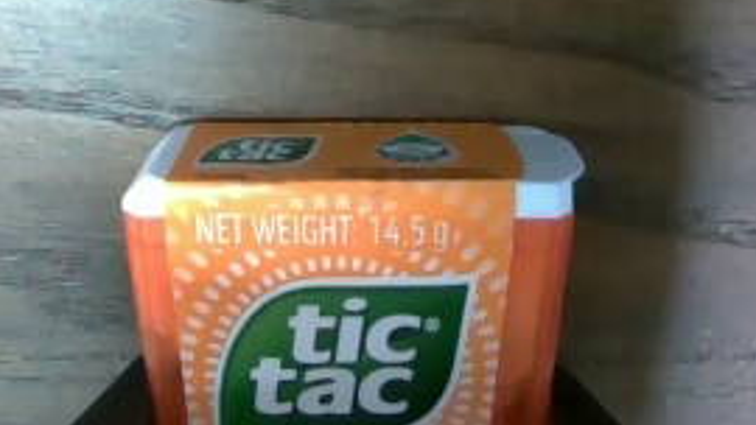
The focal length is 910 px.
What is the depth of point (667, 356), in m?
0.096
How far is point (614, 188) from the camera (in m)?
0.091
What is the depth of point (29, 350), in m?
0.096
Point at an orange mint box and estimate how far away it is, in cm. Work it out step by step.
Pixel: (348, 247)
Edge pixels: (144, 352), (555, 352)
Size in the image = 555 - 144 = 411 px
Real size: about 3.6 cm
Depth = focal length * real size / size in the image = 910 * 3.6 / 411 = 8.0 cm
